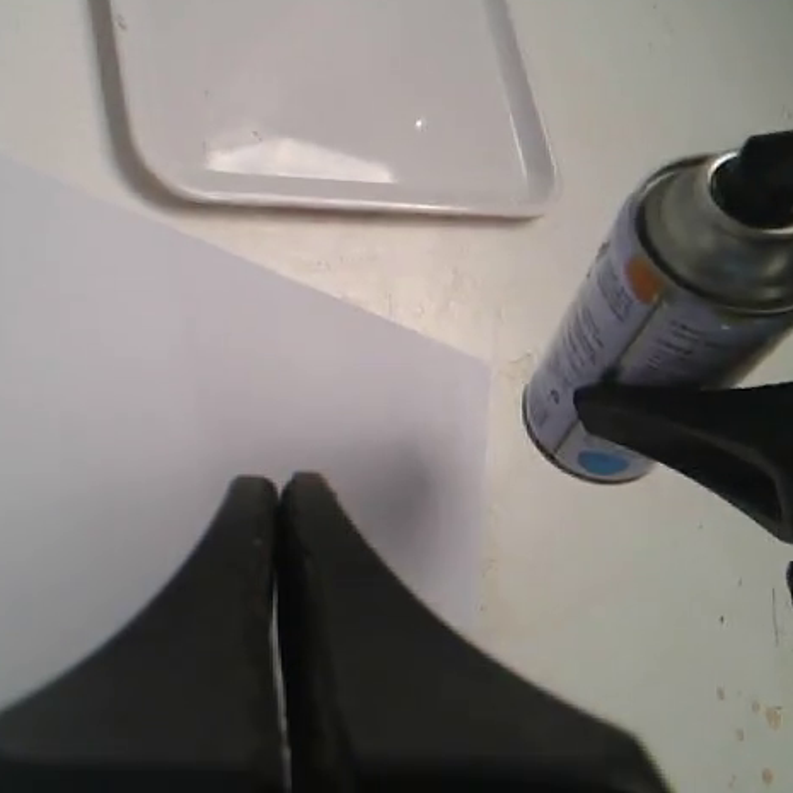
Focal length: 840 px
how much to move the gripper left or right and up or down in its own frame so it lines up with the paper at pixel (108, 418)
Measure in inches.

Move 2.7 in to the left and 2.9 in down.

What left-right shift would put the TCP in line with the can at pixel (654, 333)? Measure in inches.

That's 4.3 in to the right.

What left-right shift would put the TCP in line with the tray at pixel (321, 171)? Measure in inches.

That's 0.9 in to the right.

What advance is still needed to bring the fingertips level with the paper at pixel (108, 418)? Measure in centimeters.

Estimated 20.4 cm.

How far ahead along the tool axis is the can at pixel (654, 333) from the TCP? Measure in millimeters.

132 mm or so.

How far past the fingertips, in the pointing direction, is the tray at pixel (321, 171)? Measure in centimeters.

33.1 cm along the approach axis.

